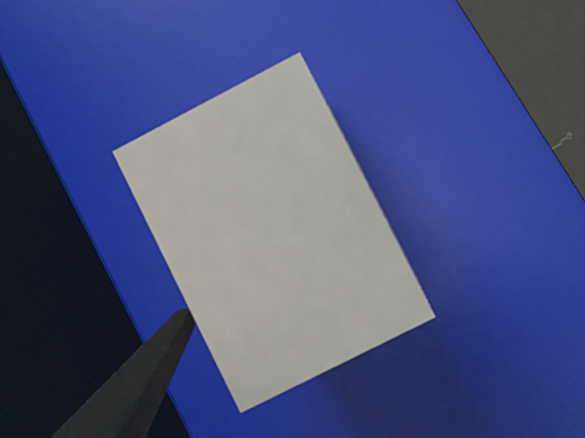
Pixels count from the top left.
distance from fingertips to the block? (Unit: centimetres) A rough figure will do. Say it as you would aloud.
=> Three centimetres
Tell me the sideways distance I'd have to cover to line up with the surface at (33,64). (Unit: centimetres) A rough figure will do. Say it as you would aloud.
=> Eleven centimetres left
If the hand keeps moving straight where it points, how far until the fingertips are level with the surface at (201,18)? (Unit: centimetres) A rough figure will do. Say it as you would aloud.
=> Seven centimetres
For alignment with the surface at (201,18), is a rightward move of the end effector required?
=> No
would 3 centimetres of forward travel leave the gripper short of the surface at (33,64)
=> Yes
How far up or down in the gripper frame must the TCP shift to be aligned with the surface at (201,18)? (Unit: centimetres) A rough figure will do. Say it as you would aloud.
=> Six centimetres up
